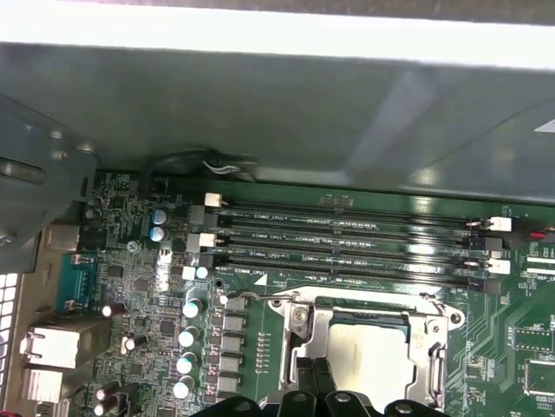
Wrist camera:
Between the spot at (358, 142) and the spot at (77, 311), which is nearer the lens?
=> spot at (358, 142)
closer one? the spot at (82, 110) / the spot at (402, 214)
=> spot at (82, 110)
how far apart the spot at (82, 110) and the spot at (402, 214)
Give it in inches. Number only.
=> 6.0
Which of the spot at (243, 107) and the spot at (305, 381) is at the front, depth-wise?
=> spot at (243, 107)
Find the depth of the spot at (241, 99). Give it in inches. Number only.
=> 3.7
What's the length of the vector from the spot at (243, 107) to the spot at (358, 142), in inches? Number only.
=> 1.6
